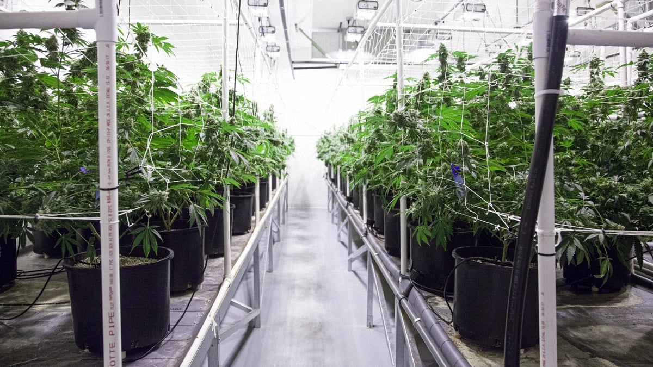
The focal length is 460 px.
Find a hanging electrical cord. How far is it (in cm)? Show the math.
Pixel: (535, 192)
Edges: (506, 364), (564, 14)
Span in pixels = √((564 - 506)² + (364 - 14)²) = 355 px
Actual span ≈ 80.1 cm
Depth = focal length · actual span / span in pixels = 460 · 80.1 / 355 = 103.8 cm
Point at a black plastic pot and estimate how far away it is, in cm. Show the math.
Pixel: (133, 302)
Edges: (72, 313), (169, 290)
Span in pixels = √((169 - 72)² + (313 - 290)²) = 100 px
Actual span ≈ 32.5 cm
Depth = focal length · actual span / span in pixels = 460 · 32.5 / 100 = 149.5 cm
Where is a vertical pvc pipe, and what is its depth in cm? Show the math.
Pixel: (226, 231)
Edges: (226, 185), (227, 278)
Span in pixels = √((227 - 226)² + (278 - 185)²) = 93 px
Actual span ≈ 42.2 cm
Depth = focal length · actual span / span in pixels = 460 · 42.2 / 93 = 208.7 cm
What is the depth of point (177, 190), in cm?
168.2
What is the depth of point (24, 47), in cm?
152.3
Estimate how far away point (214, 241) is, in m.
2.505
